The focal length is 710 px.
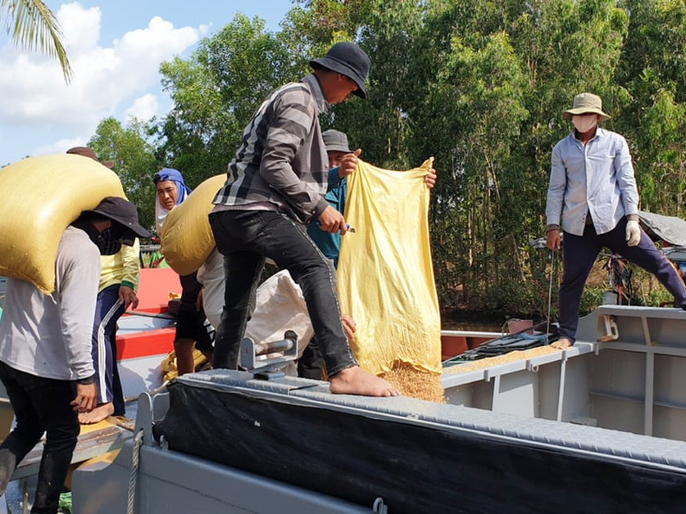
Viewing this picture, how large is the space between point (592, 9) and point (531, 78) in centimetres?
230

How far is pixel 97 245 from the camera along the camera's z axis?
136 inches

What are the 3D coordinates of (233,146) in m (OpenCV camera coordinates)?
(-3.80, -3.86, 24.45)

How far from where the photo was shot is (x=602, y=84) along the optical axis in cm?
1549

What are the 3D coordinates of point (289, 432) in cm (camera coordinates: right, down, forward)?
(-15, 48, 192)

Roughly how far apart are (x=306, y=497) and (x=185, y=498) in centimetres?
58

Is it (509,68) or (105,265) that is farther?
(509,68)

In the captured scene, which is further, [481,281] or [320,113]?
[481,281]

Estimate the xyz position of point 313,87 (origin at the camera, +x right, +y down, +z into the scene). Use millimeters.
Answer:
(-118, -677, 2810)

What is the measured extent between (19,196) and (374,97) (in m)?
17.1

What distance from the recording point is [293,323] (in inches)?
148

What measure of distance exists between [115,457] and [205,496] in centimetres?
53

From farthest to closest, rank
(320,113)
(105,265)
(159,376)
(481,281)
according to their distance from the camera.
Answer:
(481,281) → (159,376) → (105,265) → (320,113)

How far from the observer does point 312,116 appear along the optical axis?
272cm

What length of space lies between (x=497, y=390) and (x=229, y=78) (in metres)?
23.1

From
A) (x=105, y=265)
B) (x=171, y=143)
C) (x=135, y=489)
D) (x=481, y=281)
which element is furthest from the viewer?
(x=171, y=143)

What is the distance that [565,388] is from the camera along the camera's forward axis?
4180mm

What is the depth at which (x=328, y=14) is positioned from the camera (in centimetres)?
2347

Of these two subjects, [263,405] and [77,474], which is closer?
[263,405]

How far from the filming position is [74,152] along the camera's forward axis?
461cm

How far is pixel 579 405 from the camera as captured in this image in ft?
14.0

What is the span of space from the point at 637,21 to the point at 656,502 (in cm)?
1690

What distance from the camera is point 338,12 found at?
23.1m
